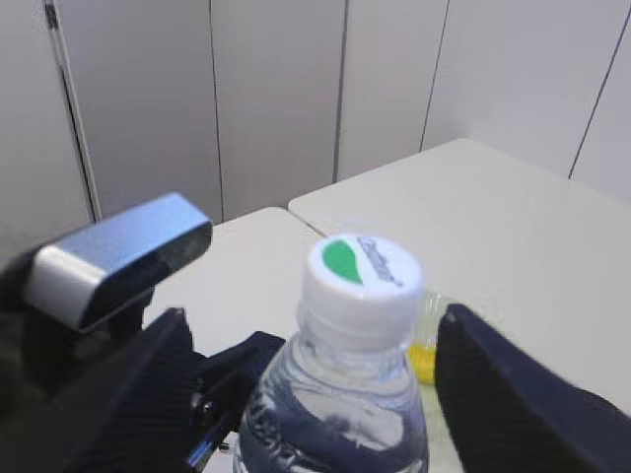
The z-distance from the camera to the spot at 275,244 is 85.0 cm.
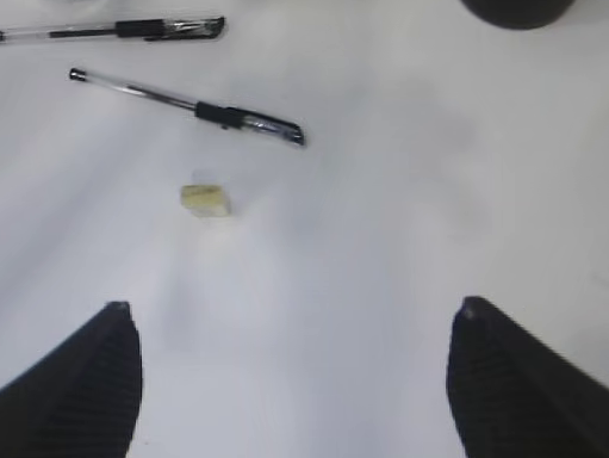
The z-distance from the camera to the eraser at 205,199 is 31.8 cm.
